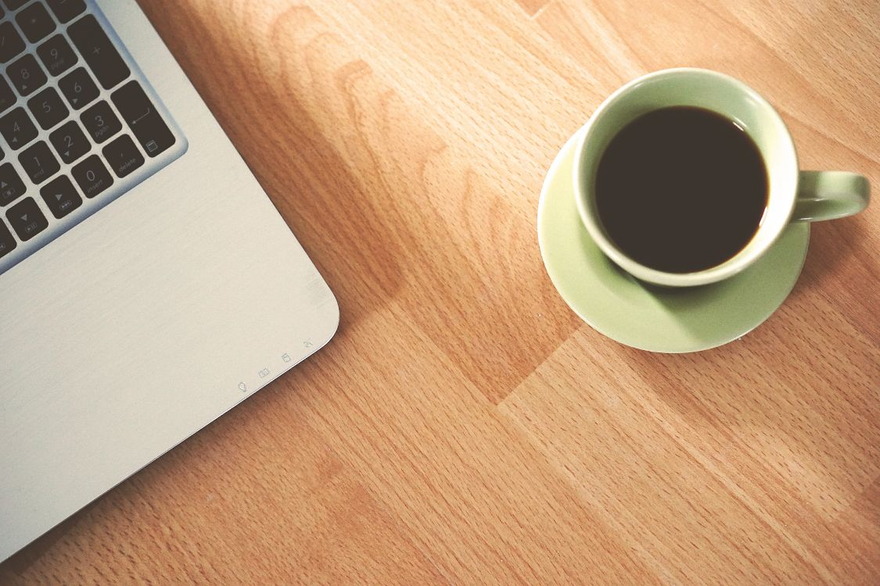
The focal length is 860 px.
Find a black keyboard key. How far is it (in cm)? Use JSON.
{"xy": [98, 51], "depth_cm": 40.8}
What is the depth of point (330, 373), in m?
0.434
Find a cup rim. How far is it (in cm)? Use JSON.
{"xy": [626, 259], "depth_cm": 35.3}
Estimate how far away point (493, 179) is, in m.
0.433
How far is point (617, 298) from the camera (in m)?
0.400
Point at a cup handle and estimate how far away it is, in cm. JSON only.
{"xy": [830, 195], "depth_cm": 34.8}
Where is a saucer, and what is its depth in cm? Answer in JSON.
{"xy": [646, 301], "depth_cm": 39.9}
